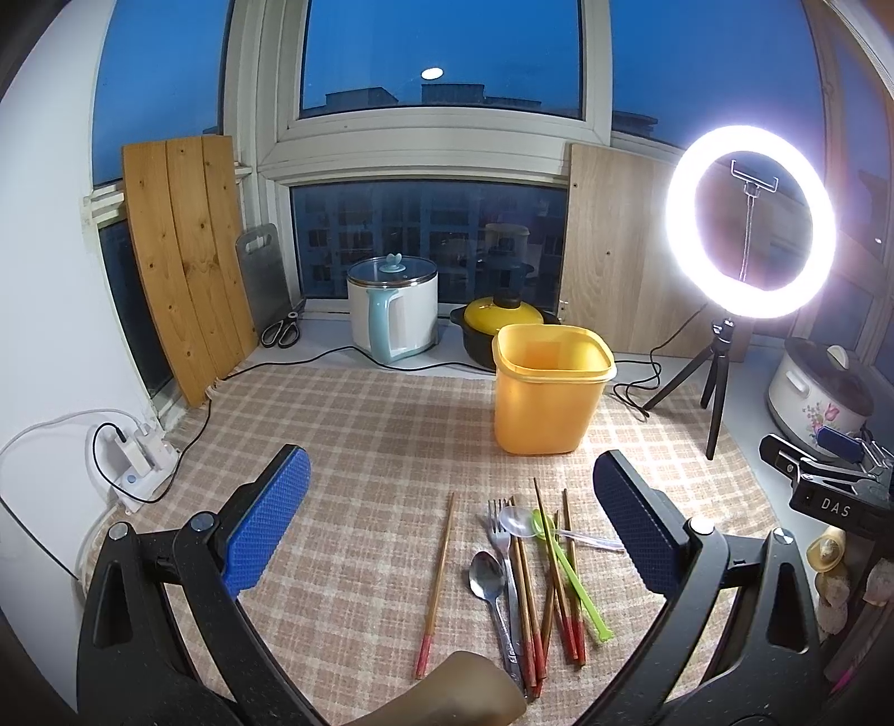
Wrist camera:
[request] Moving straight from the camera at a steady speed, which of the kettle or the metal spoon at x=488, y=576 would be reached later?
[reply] The kettle.
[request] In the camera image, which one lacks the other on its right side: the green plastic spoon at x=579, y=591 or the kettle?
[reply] The green plastic spoon.
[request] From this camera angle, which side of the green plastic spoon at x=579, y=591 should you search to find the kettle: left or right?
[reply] Left.
